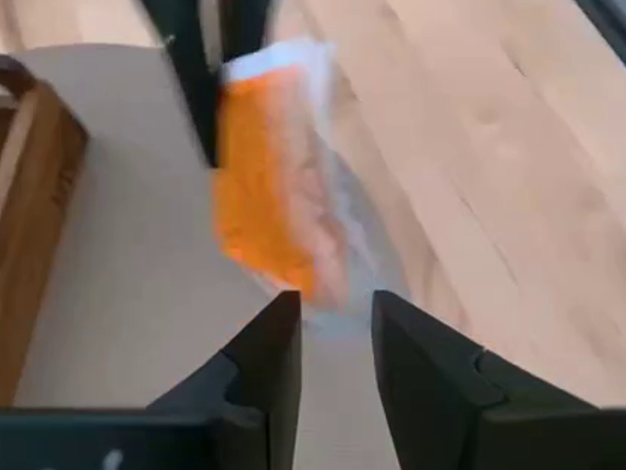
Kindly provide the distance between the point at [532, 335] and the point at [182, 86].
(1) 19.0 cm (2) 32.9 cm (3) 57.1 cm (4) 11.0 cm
1
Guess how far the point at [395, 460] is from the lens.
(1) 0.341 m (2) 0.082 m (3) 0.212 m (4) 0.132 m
3
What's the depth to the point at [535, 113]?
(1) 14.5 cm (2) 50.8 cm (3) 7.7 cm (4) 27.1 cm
4
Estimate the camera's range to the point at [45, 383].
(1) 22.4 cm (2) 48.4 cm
1
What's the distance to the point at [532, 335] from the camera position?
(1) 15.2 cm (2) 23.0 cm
2
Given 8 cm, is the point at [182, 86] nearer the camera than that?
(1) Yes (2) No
2
